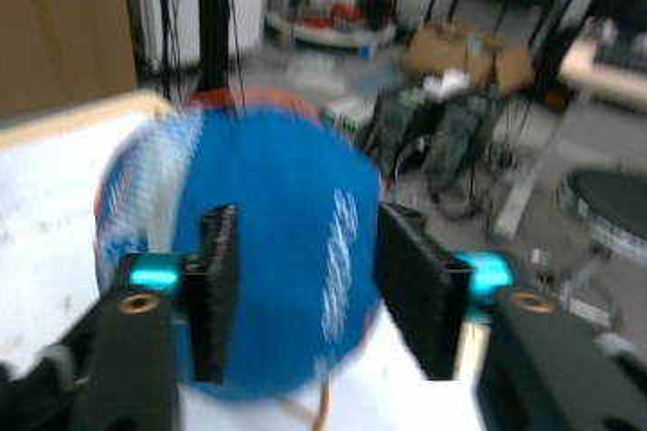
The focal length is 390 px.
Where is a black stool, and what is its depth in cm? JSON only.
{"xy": [602, 194], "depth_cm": 81.8}
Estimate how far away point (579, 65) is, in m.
0.962
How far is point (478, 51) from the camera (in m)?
2.110
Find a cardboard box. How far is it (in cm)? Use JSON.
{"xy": [448, 45], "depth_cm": 216.8}
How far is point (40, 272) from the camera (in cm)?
40.5
